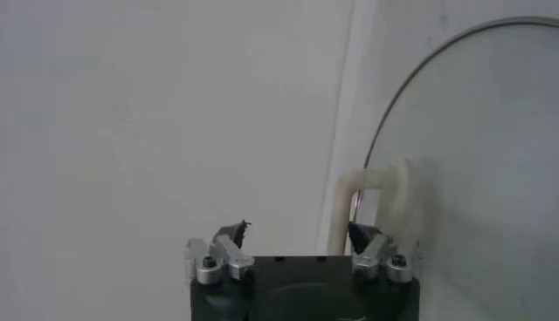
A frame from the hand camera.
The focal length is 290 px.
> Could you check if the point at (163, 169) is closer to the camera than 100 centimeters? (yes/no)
yes
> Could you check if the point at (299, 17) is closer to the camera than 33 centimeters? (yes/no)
no
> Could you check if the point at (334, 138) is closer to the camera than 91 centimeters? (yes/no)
yes
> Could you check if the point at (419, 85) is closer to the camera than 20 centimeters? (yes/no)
no
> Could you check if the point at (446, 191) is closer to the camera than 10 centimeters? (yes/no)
no
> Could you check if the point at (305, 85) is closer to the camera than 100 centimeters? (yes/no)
yes
